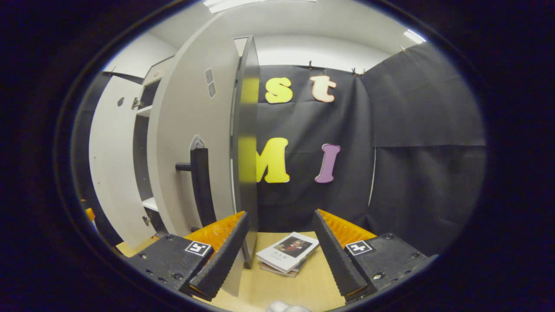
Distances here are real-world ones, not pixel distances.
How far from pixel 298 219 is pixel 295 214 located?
0.047 metres

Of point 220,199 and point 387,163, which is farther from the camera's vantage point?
point 387,163

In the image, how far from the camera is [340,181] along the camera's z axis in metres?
0.865

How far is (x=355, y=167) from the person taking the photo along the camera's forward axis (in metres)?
0.845

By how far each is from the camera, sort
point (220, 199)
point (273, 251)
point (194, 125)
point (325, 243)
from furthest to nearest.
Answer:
point (273, 251) → point (220, 199) → point (194, 125) → point (325, 243)

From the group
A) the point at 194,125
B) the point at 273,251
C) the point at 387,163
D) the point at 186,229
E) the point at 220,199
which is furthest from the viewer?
the point at 387,163

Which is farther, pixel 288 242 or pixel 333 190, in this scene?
pixel 333 190

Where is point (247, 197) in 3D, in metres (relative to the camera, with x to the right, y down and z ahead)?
(-0.098, 0.138, 0.420)

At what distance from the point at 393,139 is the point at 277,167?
783mm

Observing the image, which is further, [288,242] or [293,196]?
[293,196]

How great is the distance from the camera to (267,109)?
852 millimetres

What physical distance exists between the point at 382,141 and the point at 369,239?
3.111ft

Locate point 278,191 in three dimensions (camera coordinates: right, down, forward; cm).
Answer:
(0.3, 23.7, 87.2)

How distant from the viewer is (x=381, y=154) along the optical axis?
0.751 meters

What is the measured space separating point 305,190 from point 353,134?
1.751 ft

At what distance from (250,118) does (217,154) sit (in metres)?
0.247

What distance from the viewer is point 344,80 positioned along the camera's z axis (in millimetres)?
817

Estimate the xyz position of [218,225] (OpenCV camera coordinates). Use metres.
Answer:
(-0.056, 0.070, 0.108)

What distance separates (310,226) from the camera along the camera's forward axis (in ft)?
2.971

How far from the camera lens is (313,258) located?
0.468 m

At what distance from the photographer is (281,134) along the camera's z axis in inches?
33.49

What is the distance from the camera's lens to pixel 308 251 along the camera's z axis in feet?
1.542

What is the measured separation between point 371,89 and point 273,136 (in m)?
0.864
